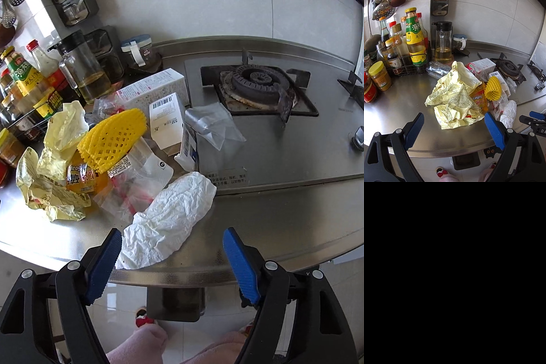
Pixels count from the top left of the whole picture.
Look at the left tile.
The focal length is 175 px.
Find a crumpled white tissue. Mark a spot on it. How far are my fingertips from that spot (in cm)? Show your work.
Where the fingertips would meet: pixel (172, 235), depth: about 12.9 cm
Crumpled white tissue: pixel (169, 219), depth: about 17.1 cm
Forward = object depth - fingertip depth = 17.1 - 12.9 = 4.2 cm
Right of the fingertips: about -0.3 cm
Down from the fingertips: about -0.5 cm
Straight-line distance = sqrt(forward^2 + right^2 + down^2) = sqrt(4.2^2 + (-0.3)^2 + (-0.5)^2) = 4.2 cm
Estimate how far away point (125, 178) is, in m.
0.187
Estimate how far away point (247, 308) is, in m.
0.708
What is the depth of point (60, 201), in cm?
17.7
